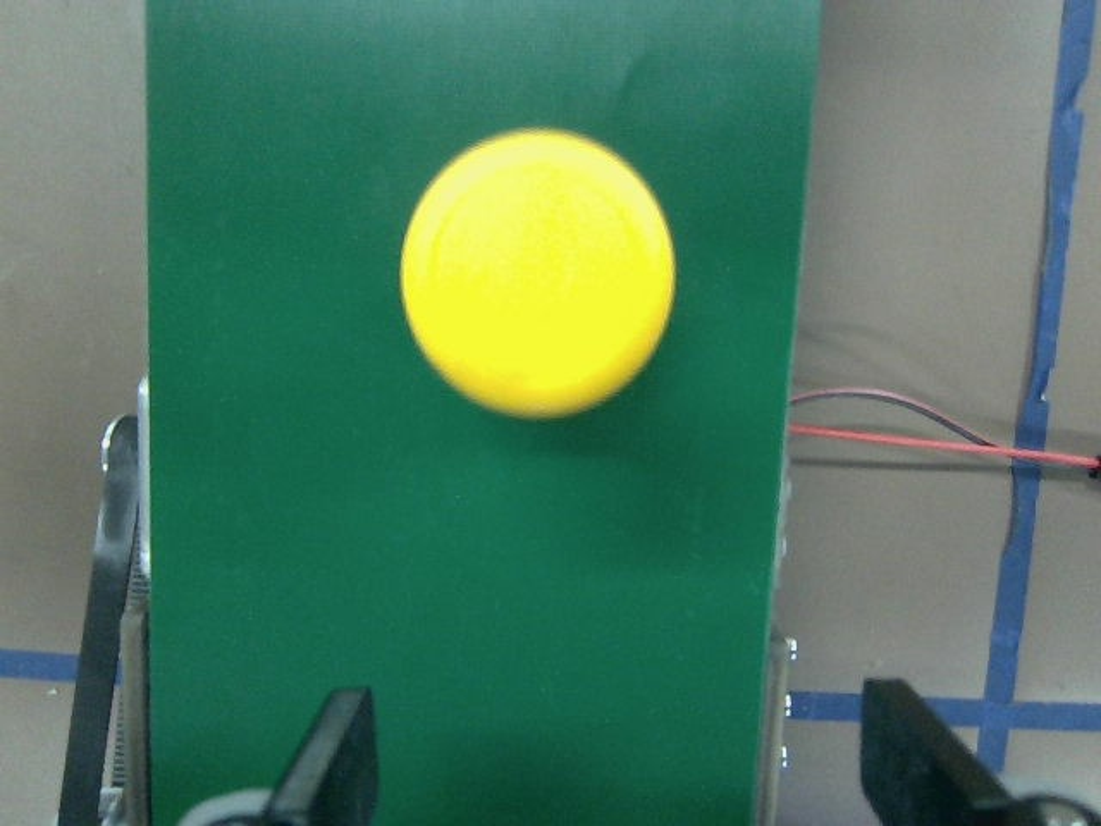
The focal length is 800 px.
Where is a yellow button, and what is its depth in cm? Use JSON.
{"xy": [537, 253], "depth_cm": 14.2}
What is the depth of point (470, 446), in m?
0.19
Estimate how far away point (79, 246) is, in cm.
25.5
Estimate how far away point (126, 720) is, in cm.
19.7
